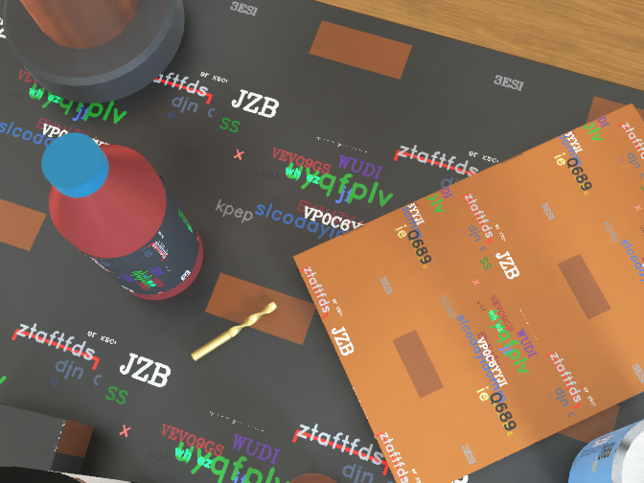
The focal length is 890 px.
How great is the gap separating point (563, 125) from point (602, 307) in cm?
13.4

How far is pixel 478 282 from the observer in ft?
1.838

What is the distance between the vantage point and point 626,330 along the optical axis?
1.784ft

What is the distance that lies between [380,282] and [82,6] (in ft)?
0.853

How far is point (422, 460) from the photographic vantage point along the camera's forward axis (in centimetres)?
53.1

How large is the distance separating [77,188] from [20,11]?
0.820 ft

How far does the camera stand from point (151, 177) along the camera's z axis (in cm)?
48.9

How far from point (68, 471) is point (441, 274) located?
26.0 centimetres

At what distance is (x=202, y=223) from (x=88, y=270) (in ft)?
0.273

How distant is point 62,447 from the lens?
20.78 inches

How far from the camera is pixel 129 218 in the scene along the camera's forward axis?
0.476 meters

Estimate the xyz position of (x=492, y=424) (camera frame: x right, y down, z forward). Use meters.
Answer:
(0.102, 0.110, 0.534)

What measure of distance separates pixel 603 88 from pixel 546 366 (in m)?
0.204

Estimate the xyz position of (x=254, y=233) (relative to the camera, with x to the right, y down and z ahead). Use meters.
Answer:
(-0.046, -0.006, 0.603)

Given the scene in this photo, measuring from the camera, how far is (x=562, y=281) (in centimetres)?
55.6

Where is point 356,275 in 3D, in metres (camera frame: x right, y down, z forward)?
(0.022, 0.022, 0.568)

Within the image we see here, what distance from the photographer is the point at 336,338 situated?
0.557 m

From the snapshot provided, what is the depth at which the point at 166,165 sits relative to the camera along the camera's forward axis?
623 mm
